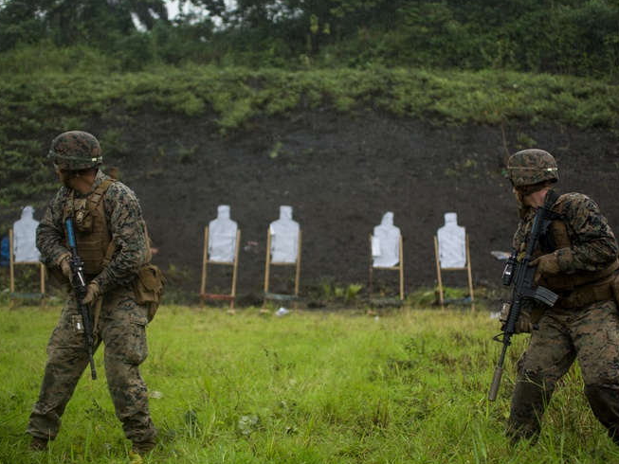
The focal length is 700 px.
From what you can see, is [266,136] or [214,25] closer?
[266,136]

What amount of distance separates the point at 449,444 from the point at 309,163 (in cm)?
1392

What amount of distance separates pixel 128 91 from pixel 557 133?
1260 cm

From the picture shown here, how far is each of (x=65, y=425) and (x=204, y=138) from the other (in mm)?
15062

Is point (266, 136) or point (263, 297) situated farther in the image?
point (266, 136)

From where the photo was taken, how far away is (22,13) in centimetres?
2225

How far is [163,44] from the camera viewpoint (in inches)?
1008

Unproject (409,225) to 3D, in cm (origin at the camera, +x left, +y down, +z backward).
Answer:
(-219, -13, -1536)

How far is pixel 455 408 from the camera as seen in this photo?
16.5 feet

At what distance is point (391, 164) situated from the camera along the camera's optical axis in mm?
17528

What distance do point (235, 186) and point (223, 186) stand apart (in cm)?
31

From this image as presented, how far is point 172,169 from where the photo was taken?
59.6ft

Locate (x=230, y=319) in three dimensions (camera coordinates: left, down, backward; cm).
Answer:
(124, 139, -1107)

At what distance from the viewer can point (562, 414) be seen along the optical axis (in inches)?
172

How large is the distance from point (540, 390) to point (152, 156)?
52.2 feet

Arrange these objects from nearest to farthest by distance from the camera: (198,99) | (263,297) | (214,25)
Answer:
(263,297) < (198,99) < (214,25)

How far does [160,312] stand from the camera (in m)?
11.5

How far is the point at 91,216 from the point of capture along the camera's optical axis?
15.9ft

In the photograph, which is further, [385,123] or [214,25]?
[214,25]

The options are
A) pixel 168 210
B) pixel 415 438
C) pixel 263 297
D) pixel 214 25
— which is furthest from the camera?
pixel 214 25

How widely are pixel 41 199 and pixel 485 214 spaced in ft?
34.7

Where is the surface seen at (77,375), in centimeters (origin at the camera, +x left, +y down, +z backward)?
(154, 95, -466)

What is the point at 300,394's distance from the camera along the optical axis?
561 cm
